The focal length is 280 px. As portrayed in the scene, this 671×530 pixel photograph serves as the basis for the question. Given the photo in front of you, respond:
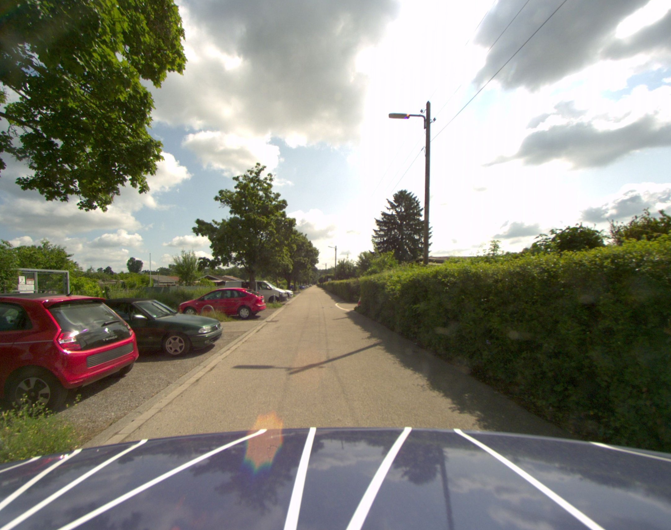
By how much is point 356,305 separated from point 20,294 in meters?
16.4

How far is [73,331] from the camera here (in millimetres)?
3608

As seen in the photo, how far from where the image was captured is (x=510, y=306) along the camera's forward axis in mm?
3980

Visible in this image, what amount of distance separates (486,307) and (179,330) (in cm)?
613

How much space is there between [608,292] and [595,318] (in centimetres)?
26

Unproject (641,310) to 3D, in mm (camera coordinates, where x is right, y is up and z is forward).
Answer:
(2500, -390, 2516)

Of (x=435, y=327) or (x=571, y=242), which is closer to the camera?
(x=571, y=242)

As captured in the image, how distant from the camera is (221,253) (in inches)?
659

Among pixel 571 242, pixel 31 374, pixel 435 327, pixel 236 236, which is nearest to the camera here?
pixel 31 374

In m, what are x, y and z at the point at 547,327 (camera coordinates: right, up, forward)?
(2.44, -0.74, 3.44)

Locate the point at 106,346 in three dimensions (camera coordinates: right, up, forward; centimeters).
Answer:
(-351, -123, 393)

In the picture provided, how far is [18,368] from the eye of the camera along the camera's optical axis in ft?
9.94

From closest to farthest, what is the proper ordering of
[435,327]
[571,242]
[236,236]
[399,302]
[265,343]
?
[571,242] → [435,327] → [265,343] → [399,302] → [236,236]

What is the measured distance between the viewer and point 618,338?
106 inches

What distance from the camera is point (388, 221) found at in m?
49.1

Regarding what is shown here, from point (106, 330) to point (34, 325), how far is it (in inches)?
36.3

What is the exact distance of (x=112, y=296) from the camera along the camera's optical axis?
12.3 metres

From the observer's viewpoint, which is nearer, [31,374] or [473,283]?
[31,374]

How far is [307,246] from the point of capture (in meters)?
45.6

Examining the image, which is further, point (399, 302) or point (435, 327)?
point (399, 302)

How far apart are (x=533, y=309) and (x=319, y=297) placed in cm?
2638

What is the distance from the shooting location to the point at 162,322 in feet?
21.7

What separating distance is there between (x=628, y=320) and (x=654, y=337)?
19 cm
